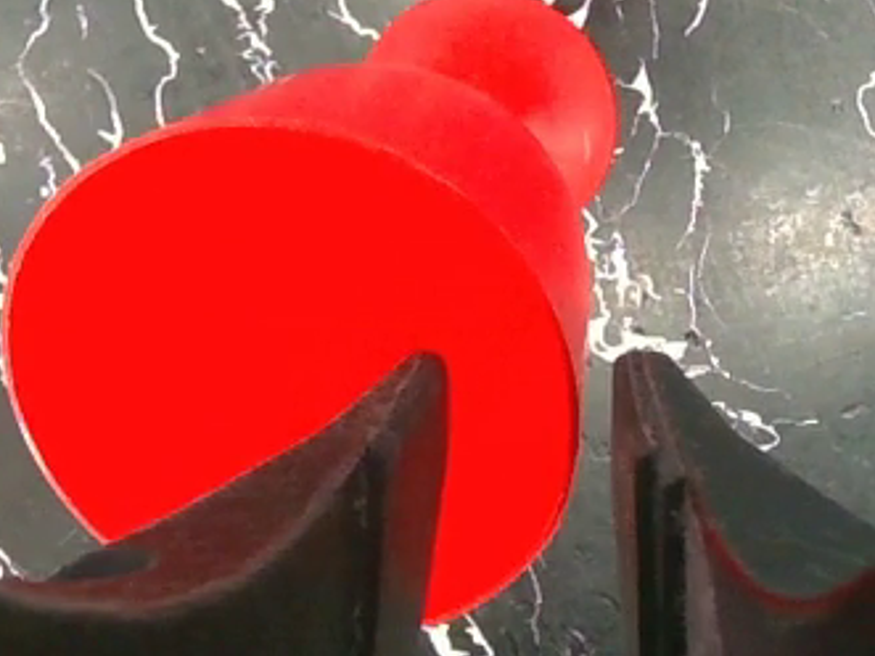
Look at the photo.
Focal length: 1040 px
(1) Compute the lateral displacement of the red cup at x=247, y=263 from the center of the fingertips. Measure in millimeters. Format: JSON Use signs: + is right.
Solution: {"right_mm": -38}
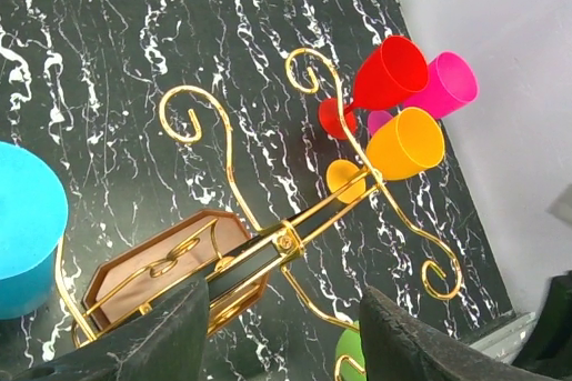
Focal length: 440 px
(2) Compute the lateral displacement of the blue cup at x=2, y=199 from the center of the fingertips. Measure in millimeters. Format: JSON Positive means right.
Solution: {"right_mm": -147}
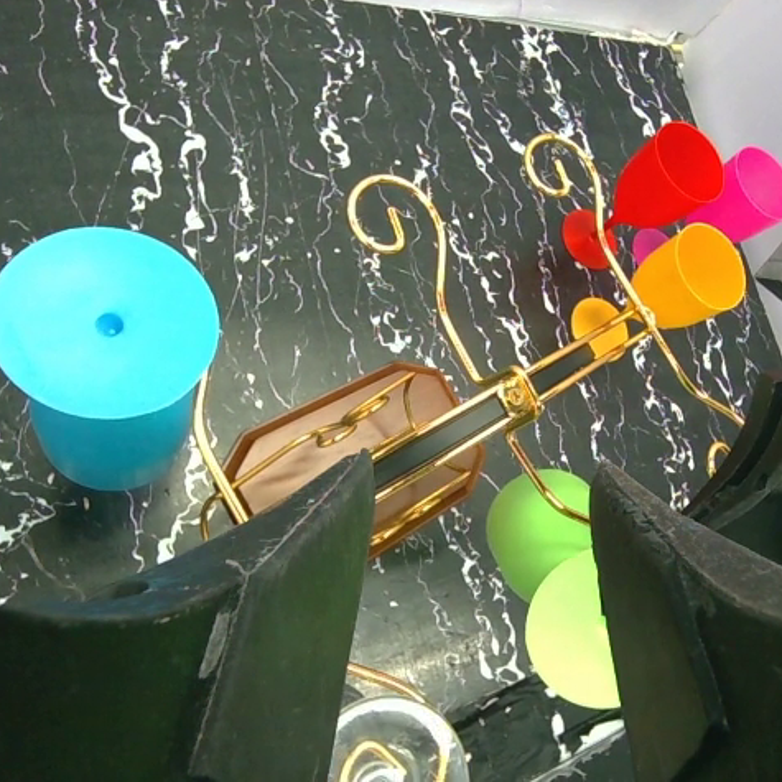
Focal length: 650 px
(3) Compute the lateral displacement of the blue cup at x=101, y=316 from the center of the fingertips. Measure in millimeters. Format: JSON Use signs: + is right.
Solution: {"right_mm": -143}
